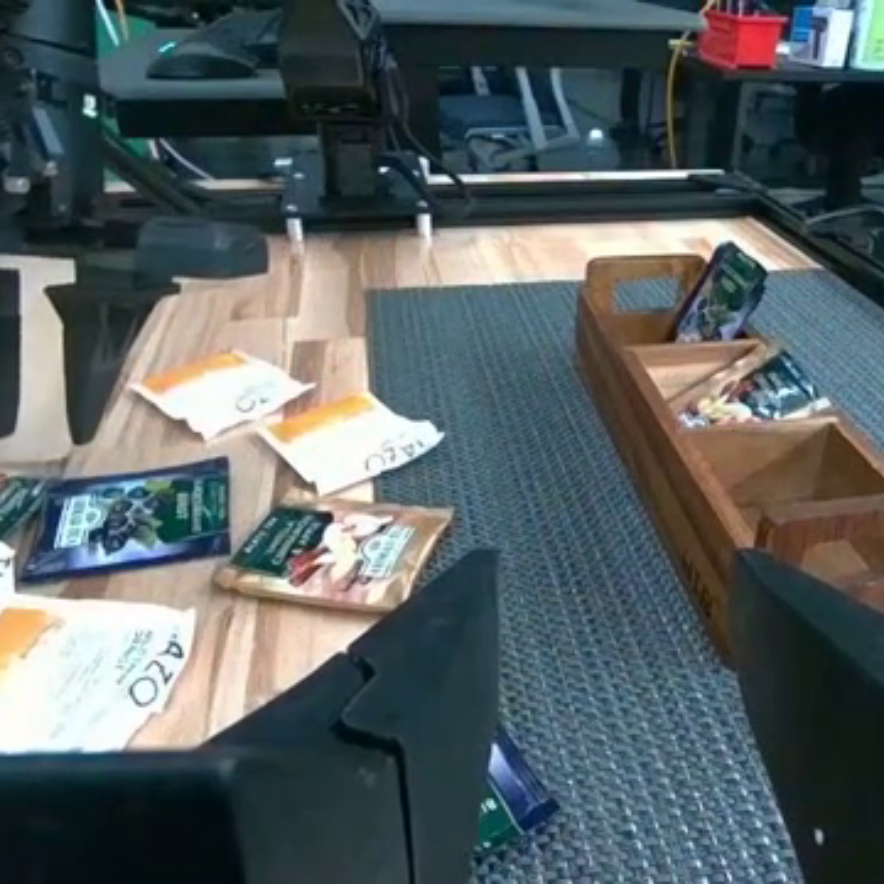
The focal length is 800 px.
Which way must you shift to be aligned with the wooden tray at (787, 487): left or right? right
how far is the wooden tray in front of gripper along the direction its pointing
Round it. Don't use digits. twenty-two centimetres
